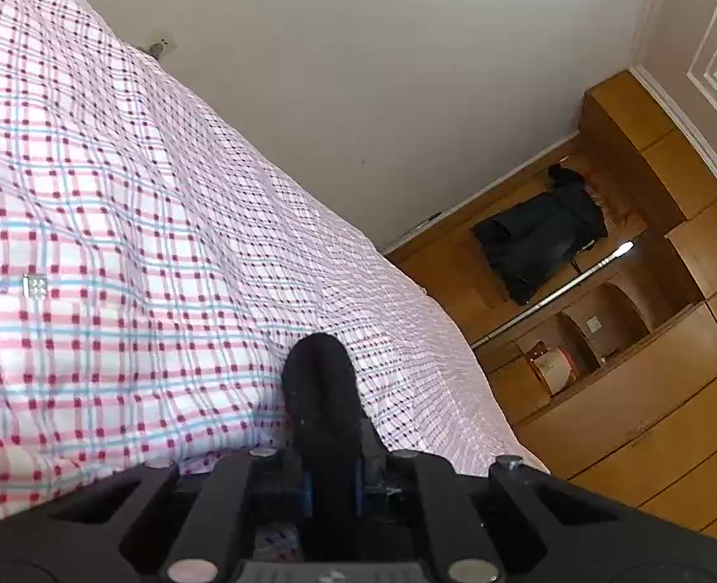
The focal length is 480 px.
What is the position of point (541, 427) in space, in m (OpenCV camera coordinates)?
(1.088, 0.782, 2.553)

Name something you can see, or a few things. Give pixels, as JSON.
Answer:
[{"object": "sheet", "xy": [18, 208]}, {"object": "black sleeve", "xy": [320, 389]}]

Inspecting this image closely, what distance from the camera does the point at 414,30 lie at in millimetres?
1760

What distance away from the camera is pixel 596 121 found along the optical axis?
3180 millimetres

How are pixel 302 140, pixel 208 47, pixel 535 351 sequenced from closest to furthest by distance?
pixel 208 47, pixel 302 140, pixel 535 351

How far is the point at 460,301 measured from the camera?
11.148ft

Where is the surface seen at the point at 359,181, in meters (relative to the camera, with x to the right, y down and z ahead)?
(0.009, -0.621, 2.625)

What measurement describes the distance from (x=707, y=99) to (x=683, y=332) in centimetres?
163.7

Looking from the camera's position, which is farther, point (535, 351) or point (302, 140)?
point (535, 351)

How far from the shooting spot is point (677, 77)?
2.602 meters

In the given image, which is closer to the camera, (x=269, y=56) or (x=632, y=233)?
(x=269, y=56)

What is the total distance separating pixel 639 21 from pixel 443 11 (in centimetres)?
172.4

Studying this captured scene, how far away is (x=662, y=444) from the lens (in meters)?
2.287

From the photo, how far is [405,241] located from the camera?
12.139 ft

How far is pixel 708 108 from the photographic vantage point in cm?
245.7

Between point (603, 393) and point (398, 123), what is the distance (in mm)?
1914

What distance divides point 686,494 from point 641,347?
98.0cm

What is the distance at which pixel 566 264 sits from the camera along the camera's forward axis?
10.309 feet
